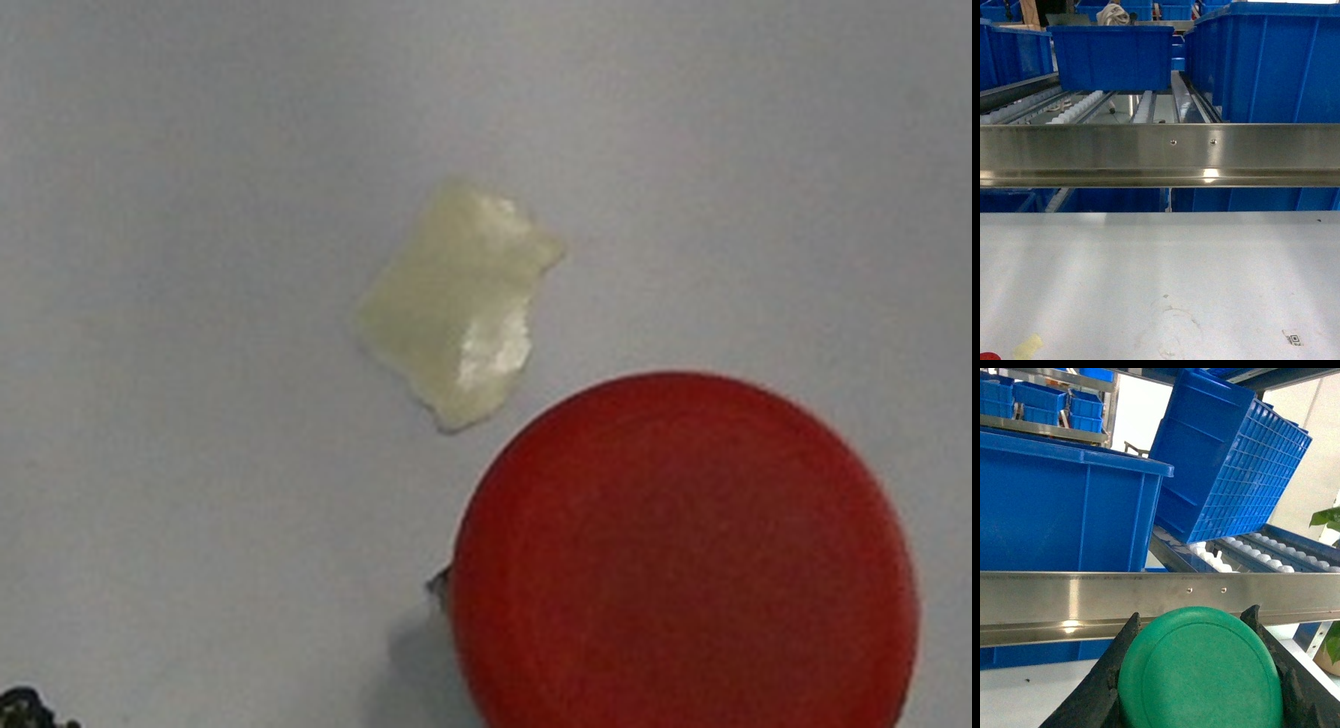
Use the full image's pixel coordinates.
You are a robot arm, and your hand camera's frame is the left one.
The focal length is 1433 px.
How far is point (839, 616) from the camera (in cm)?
10.9
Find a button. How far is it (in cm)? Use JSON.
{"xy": [684, 606], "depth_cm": 10.8}
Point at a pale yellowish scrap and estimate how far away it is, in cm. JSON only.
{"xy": [459, 304], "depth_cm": 19.2}
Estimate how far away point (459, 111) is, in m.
0.202
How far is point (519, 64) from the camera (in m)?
0.206
